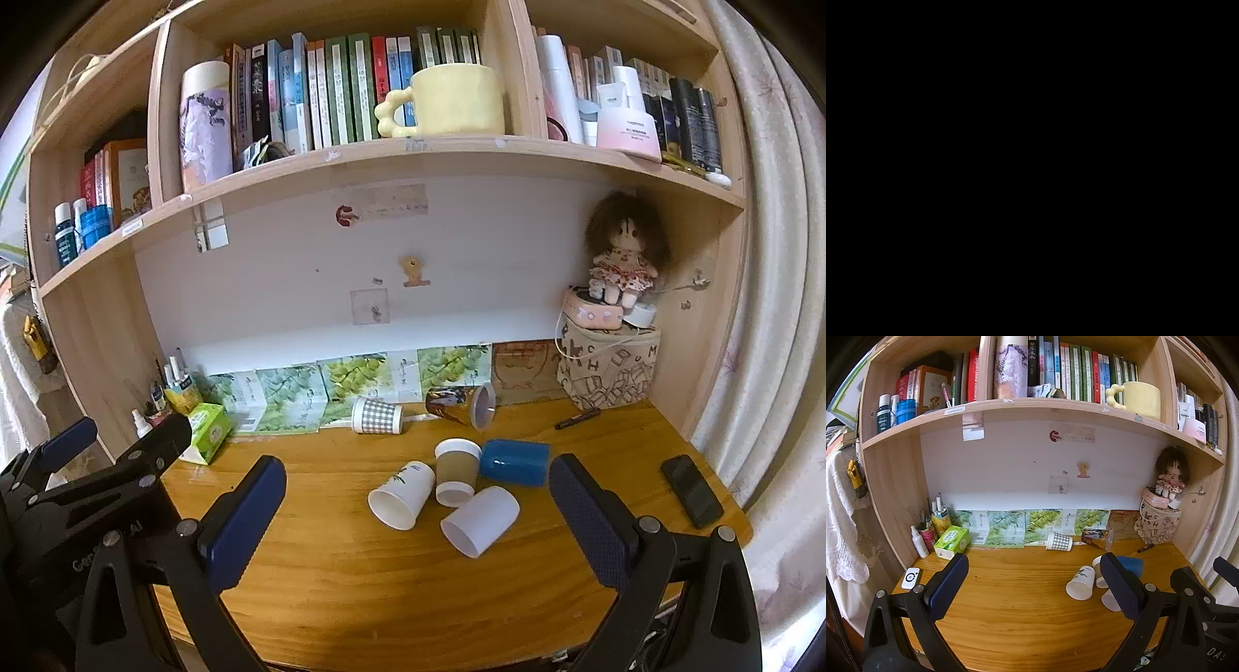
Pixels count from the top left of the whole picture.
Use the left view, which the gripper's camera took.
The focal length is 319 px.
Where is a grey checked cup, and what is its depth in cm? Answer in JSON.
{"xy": [376, 414], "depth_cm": 57.0}
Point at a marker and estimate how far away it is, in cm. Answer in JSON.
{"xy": [576, 417], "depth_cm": 56.6}
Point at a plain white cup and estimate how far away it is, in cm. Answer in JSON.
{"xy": [478, 519], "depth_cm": 35.8}
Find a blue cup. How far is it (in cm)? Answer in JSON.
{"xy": [515, 462], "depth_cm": 44.0}
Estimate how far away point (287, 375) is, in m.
0.68
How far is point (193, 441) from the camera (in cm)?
50.5
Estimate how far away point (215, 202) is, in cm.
48.4
